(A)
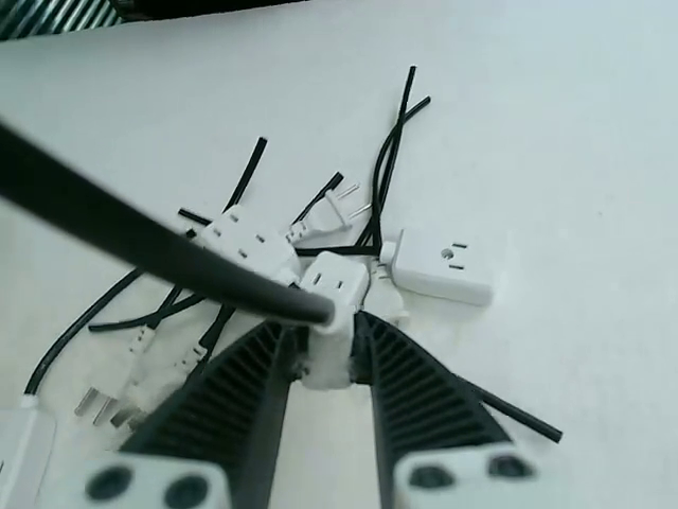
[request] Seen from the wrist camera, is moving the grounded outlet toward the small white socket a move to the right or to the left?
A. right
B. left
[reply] B.
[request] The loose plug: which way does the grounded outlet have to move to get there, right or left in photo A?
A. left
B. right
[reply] A.
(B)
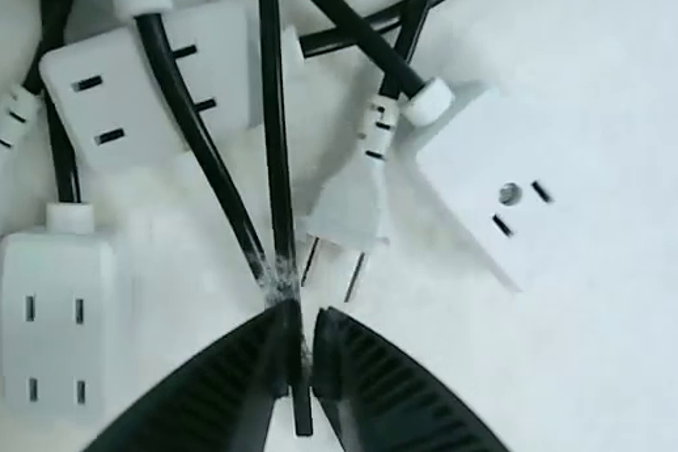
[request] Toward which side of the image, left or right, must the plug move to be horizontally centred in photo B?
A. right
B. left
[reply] A.
